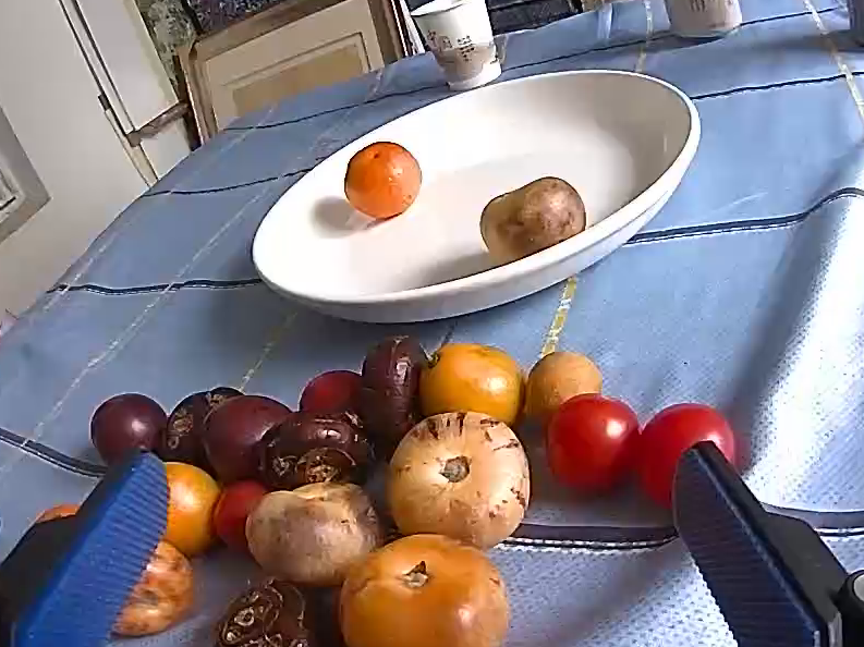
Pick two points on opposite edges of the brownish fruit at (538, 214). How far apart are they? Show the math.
True size ≈ 4.5 cm
Endpoints: (483, 239), (580, 197)
Size in the image = √((580 − 483)² + (239 − 197)²) = 106 px
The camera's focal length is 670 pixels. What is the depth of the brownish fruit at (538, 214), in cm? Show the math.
Distance = focal length × true size / size in the image = 670 × 4.5 / 106 = 28.4 cm
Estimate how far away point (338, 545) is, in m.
0.187
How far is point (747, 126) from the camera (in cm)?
35.8
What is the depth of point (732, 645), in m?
0.138
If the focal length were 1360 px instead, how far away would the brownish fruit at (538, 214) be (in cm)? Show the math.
Distance = focal length × true size / size in the image = 1360 × 4.5 / 106 = 57.7 cm
